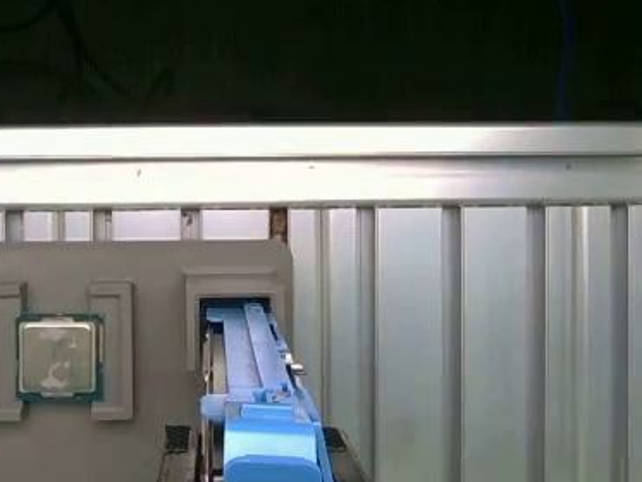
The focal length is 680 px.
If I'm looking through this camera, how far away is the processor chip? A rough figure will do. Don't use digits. Two hundred eighty-seven millimetres
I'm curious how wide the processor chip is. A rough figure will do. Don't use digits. Thirty-five millimetres
